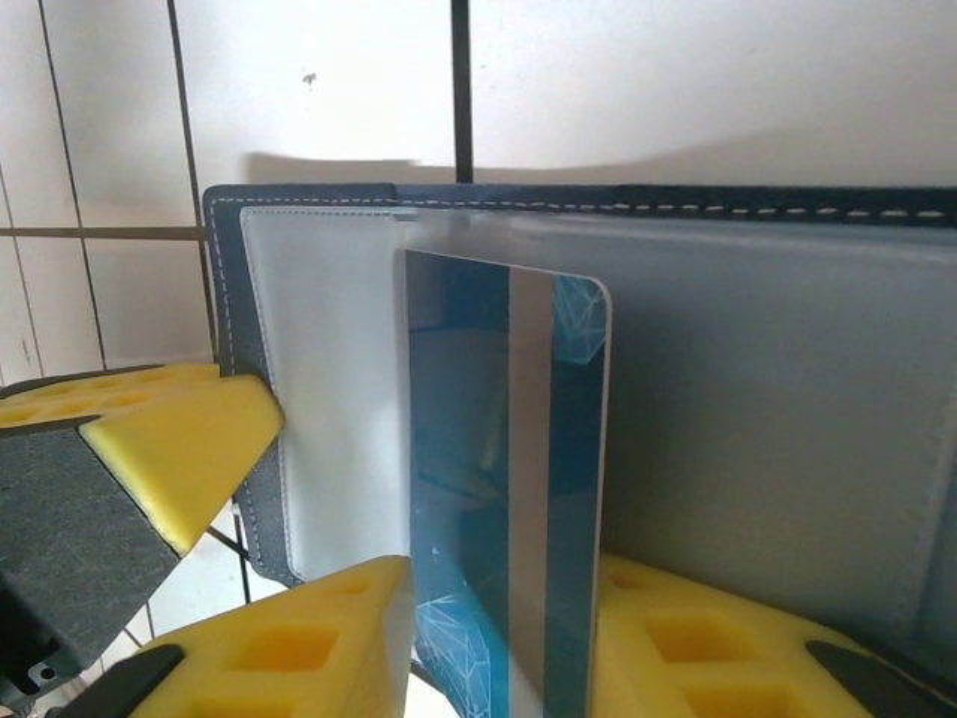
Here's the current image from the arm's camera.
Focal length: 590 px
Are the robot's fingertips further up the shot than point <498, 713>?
yes
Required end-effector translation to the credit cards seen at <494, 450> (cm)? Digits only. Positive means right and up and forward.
0.0, 2.5, 0.0
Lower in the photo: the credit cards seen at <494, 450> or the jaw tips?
the jaw tips
